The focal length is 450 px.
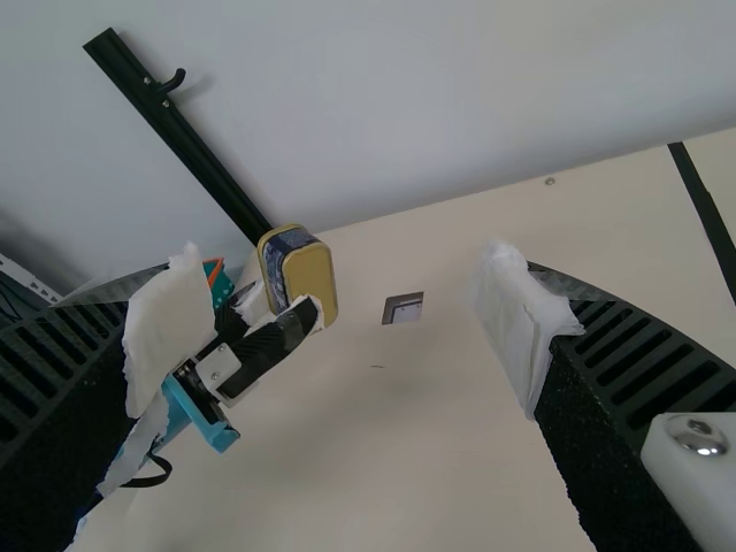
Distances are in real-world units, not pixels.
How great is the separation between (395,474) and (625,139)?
1.953ft

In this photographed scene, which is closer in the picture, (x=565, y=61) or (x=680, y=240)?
(x=680, y=240)

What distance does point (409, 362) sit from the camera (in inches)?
23.40

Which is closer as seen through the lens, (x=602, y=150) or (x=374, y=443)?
(x=374, y=443)

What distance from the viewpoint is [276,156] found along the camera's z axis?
2.778 ft

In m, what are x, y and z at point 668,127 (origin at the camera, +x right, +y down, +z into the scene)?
(0.445, -0.220, 0.663)

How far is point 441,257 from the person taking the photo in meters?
0.695

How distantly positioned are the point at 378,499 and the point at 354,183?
555mm

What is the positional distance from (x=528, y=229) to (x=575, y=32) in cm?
26.9

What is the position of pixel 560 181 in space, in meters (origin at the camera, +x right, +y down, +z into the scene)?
(0.290, -0.143, 0.681)

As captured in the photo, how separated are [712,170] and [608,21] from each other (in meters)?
0.235

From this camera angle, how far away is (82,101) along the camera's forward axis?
0.828m

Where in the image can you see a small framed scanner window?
(403, 308)

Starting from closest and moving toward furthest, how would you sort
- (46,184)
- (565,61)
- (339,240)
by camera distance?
(565,61) < (339,240) < (46,184)

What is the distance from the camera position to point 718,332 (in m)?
0.443

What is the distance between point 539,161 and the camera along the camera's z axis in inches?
29.28

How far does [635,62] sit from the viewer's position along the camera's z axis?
0.613 meters

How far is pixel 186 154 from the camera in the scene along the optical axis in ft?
2.710
